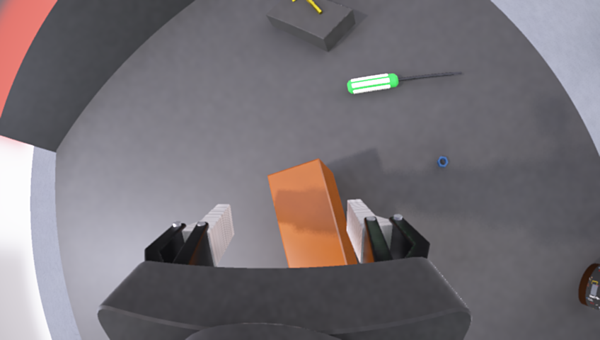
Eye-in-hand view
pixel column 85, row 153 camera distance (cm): 43
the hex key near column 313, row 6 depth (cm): 26
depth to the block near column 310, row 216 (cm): 18
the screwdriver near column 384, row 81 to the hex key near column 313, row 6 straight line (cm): 13
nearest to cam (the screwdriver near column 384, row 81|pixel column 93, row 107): screwdriver near column 384, row 81
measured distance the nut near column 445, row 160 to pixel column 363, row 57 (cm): 15
